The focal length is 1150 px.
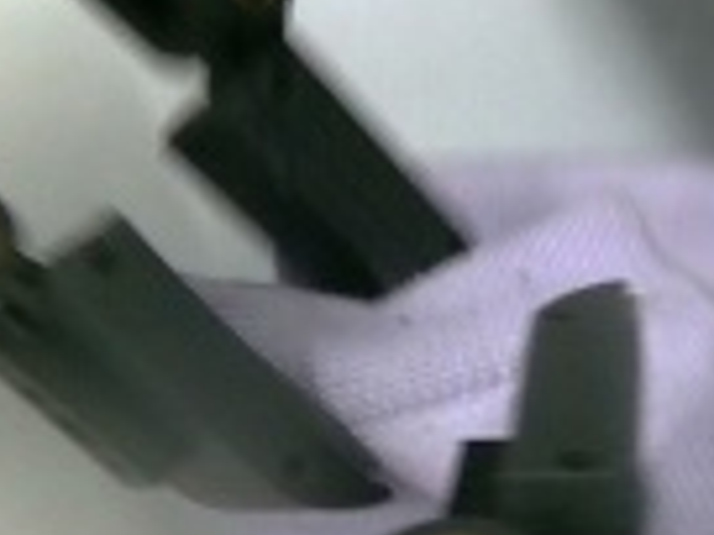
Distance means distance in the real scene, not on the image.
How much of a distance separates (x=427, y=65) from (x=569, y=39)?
24 mm

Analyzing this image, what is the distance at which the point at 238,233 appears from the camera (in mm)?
189

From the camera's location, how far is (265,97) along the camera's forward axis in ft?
0.416

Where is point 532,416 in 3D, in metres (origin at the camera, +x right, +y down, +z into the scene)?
(0.012, 0.010, 0.077)

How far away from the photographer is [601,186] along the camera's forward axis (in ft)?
0.474

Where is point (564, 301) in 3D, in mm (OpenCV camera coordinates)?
(17, 3, 94)

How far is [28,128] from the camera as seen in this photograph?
0.220 metres

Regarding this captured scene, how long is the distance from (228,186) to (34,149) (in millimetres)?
90

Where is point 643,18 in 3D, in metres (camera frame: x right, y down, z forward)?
(0.047, -0.042, 0.185)

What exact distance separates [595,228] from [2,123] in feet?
0.430

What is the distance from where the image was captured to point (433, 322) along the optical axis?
4.80 inches

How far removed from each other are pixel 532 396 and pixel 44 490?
114 mm

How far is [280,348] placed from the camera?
0.128 meters

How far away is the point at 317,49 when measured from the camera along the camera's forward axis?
0.679 feet

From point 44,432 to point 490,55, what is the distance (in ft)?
0.298

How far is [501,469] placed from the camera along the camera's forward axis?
72mm

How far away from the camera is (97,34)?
0.745 feet
